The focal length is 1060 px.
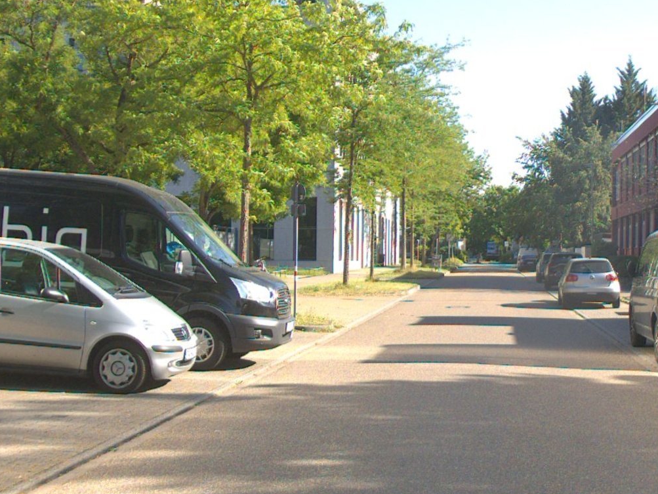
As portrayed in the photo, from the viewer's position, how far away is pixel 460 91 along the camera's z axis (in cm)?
6403

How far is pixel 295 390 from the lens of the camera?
11966 mm

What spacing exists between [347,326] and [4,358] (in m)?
11.0

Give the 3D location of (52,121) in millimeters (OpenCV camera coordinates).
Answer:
(-7806, -3389, 31062)

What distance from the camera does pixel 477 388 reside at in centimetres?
1195

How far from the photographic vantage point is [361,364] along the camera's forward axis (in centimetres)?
1463

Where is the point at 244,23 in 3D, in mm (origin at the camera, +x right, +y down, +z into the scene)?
(-1581, -3997, 20256)

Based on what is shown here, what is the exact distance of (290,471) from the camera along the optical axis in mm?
7544

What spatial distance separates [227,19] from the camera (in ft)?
73.6

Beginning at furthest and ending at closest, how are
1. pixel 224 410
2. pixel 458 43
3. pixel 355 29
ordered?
1. pixel 458 43
2. pixel 355 29
3. pixel 224 410

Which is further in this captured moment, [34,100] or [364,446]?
[34,100]

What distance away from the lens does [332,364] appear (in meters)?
14.6

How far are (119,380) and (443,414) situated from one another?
12.8ft

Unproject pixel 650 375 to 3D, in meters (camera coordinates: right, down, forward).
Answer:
(4.19, 1.60, 13.50)

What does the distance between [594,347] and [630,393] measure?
18.9 feet

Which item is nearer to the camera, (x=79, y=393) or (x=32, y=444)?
(x=32, y=444)

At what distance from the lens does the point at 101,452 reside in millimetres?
8539

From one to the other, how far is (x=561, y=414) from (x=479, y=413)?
0.80 m

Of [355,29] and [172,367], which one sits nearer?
[172,367]

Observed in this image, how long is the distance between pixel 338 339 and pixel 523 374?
596cm

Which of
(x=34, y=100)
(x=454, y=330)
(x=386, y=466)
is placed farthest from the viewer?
(x=34, y=100)

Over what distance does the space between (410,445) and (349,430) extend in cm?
81

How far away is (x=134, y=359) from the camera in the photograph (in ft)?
39.2
